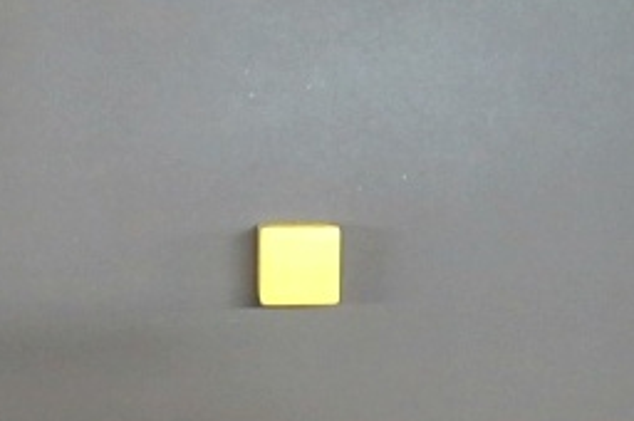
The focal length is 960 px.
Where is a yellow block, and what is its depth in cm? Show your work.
Pixel: (300, 253)
Edges: (258, 264), (340, 264)
Size in the image = 340 - 258 = 82 px
True size ≈ 5.4 cm
Depth = focal length × true size / size in the image = 960 × 5.4 / 82 = 63.2 cm
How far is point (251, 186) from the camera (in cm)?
65.2
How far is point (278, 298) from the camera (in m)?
0.637
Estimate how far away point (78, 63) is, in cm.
63.8
